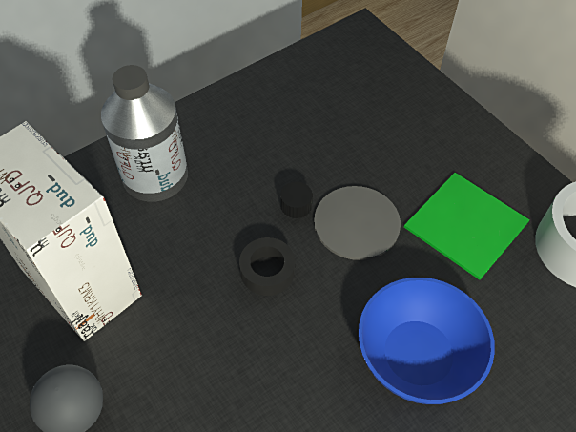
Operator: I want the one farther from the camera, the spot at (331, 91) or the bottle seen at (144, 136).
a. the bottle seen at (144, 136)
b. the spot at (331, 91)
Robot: b
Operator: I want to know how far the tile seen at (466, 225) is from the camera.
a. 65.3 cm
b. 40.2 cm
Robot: a
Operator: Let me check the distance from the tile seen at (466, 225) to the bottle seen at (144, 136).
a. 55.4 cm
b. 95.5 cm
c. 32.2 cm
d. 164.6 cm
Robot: c
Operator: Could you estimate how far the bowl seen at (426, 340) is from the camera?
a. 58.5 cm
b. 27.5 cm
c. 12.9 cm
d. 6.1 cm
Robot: a
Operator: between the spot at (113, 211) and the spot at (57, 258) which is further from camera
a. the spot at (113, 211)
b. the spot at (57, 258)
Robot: a
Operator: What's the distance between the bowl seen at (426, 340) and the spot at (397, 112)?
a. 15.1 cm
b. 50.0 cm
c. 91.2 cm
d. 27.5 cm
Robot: d
